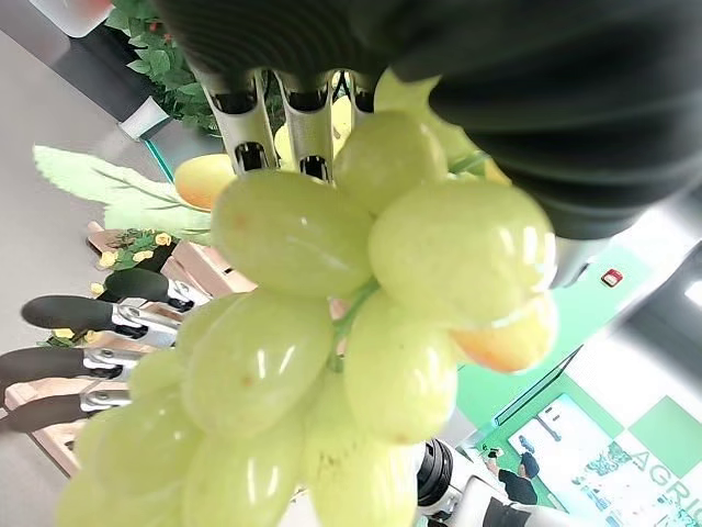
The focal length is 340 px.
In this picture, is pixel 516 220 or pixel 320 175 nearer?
pixel 516 220

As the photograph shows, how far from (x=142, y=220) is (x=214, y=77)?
11.9 cm

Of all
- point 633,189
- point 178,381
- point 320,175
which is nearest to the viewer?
point 633,189

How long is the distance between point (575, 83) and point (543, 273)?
0.029 meters

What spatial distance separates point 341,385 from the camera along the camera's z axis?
76 mm

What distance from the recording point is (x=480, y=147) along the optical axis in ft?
0.212

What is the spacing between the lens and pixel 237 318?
0.070m

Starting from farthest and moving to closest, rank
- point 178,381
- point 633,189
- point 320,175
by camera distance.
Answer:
point 320,175, point 178,381, point 633,189

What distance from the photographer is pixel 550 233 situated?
0.062 meters

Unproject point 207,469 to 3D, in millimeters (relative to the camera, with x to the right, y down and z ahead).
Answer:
(-30, 37, 69)

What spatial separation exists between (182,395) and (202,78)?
0.073m

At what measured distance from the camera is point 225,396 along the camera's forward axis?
6.5 cm

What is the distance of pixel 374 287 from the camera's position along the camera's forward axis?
7.5 cm

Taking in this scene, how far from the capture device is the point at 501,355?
7.4 cm

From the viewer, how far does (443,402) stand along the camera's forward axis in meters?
0.069

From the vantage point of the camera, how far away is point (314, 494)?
0.074 m

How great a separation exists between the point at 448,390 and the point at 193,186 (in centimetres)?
14.8

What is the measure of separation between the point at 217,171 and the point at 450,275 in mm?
137

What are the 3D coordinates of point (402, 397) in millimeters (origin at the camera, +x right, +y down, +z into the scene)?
(8, 22, 66)

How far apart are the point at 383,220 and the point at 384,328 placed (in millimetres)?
22

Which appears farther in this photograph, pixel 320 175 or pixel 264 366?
pixel 320 175

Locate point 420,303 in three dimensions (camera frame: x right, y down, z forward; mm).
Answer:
(12, 4, 65)
